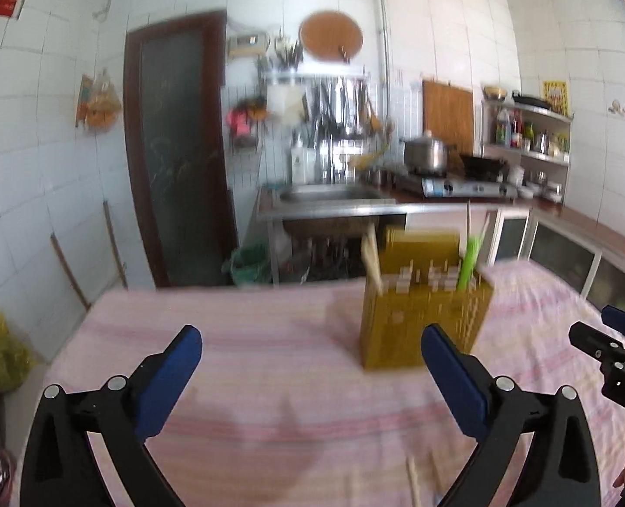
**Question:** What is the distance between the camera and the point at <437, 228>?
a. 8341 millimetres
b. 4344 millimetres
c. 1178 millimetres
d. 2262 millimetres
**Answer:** c

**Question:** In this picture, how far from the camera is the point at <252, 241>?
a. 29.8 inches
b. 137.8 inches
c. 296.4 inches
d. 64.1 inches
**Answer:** d

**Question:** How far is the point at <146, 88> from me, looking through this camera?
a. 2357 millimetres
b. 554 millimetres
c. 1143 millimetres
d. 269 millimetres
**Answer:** c

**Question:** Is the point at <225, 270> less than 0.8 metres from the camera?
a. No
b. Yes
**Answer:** a

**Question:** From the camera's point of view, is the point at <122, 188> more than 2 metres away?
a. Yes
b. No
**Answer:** b

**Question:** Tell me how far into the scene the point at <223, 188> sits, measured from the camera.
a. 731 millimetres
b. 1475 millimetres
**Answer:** b

